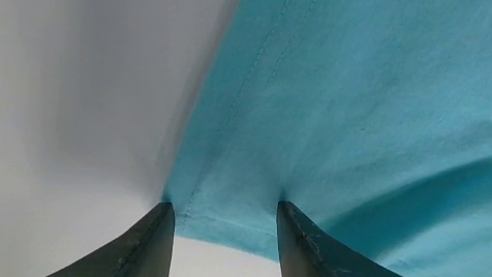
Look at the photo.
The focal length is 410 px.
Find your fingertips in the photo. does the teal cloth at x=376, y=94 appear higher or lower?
higher
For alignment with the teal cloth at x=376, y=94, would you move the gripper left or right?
right
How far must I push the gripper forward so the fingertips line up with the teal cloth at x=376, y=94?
about 1.2 cm
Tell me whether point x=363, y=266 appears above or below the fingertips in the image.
below
